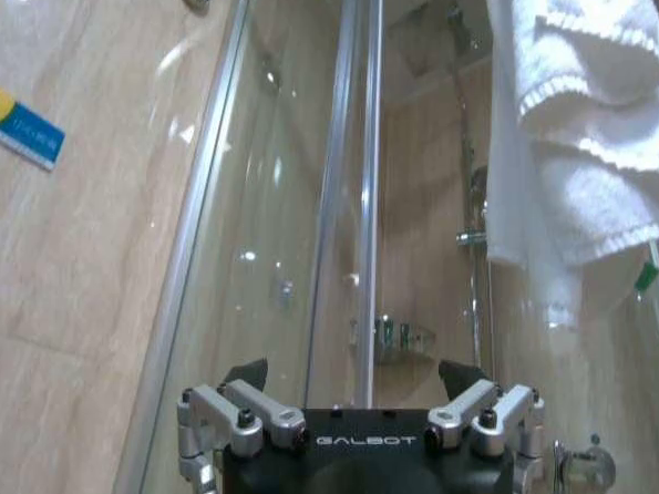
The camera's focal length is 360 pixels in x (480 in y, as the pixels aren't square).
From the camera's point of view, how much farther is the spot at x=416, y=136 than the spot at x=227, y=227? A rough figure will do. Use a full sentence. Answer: The spot at x=416, y=136 is farther from the camera than the spot at x=227, y=227 by 29 inches.
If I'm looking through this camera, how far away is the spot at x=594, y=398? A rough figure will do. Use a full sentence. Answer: Looking through the camera, the spot at x=594, y=398 is about 36 inches away.
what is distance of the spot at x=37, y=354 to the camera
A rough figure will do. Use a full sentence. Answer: From where the picture was taken, the spot at x=37, y=354 is about 22 inches away.
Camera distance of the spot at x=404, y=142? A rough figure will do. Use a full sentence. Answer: From the look of it, the spot at x=404, y=142 is 65 inches from the camera.
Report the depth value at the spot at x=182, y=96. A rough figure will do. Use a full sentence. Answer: From the lens, the spot at x=182, y=96 is about 33 inches away.
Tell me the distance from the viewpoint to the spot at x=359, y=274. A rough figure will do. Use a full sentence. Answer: From where the picture was taken, the spot at x=359, y=274 is about 20 inches away.
